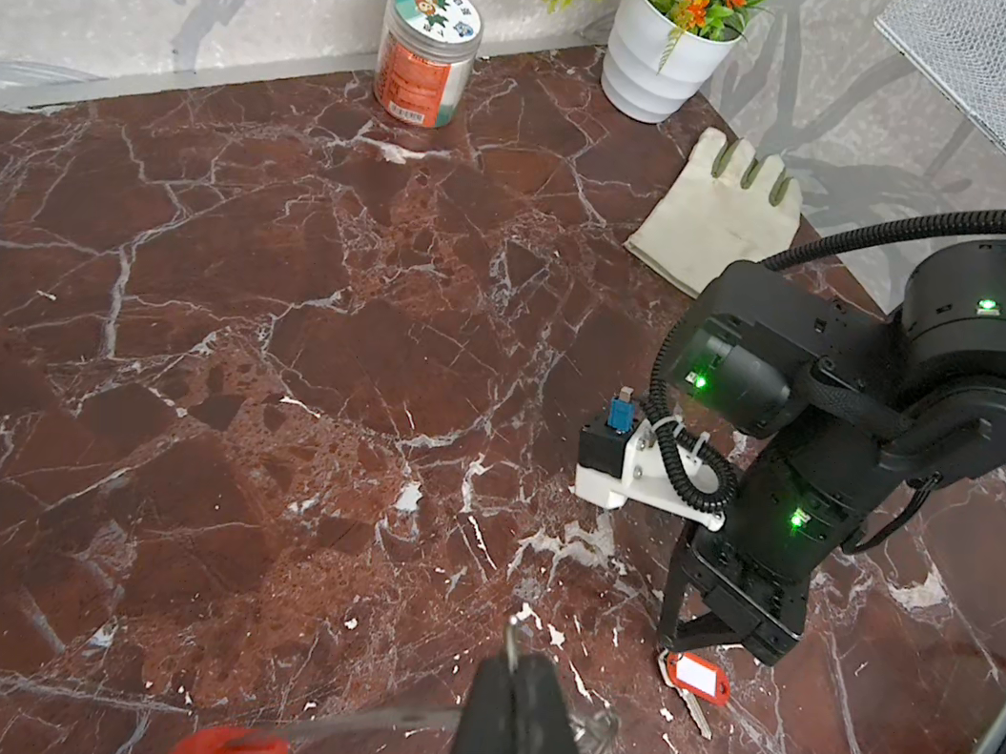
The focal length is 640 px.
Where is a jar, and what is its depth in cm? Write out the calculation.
Pixel: (426, 44)
Edges: (379, 46), (473, 60)
Size in pixels = √((473 - 379)² + (60 - 46)²) = 95 px
Physical size ≈ 8.1 cm
Depth = focal length · physical size / size in pixels = 640 · 8.1 / 95 = 54.6 cm
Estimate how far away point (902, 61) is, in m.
0.68
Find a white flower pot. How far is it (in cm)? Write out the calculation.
Pixel: (648, 88)
Edges: (609, 37), (699, 87)
Size in pixels = √((699 - 609)² + (87 - 37)²) = 103 px
Physical size ≈ 10.6 cm
Depth = focal length · physical size / size in pixels = 640 · 10.6 / 103 = 65.9 cm
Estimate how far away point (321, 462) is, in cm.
41.0
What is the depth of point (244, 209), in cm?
48.7
